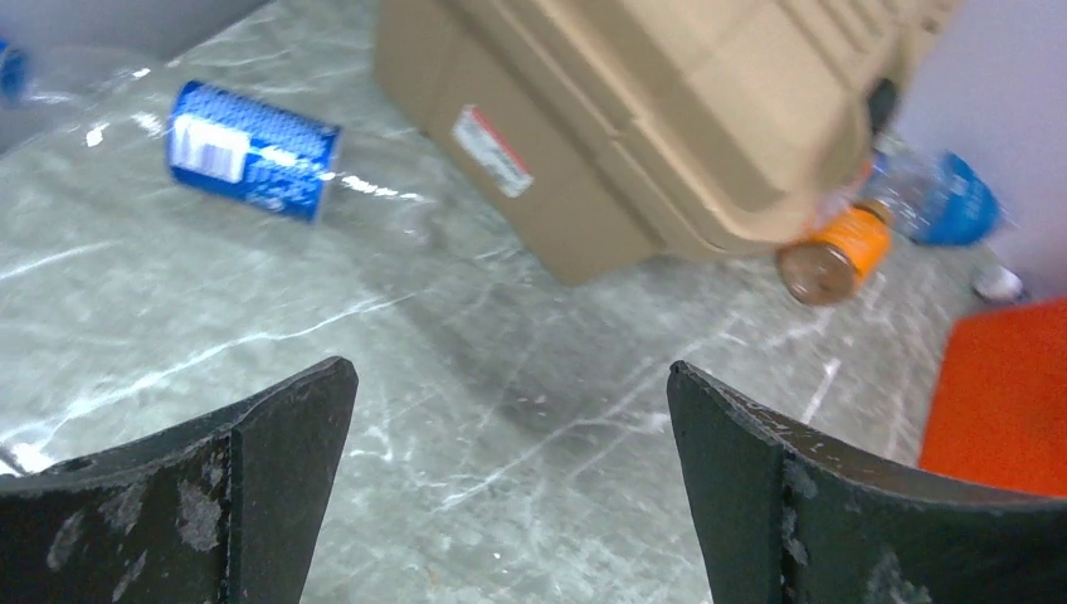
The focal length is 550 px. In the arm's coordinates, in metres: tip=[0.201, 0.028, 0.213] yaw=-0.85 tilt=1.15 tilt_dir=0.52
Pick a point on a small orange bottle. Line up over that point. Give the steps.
Small orange bottle: at (828, 263)
Spot straight below the gripper: (388, 400)
Error right in the image ≈ 0.332 m
Error up in the image ≈ 0.114 m
Image right, in the arm's axes = (cos(yaw), sin(yaw)) = (cos(-0.85), sin(-0.85)) = (0.660, -0.751)
Image up, in the arm's axes = (-sin(yaw), cos(yaw)) = (0.751, 0.660)
Move = error right × image right + error up × image up = 0.332 × (0.660, -0.751) + 0.114 × (0.751, 0.660) = (0.305, -0.174) m
Target = tip + move = (0.201, 0.028) + (0.305, -0.174) = (0.506, -0.146) m
Length of the move = √(0.305² + (-0.174)²) = 0.351 m
Lined up to begin with (within 0.02 m)? 0.351 ≥ 0.02, so no
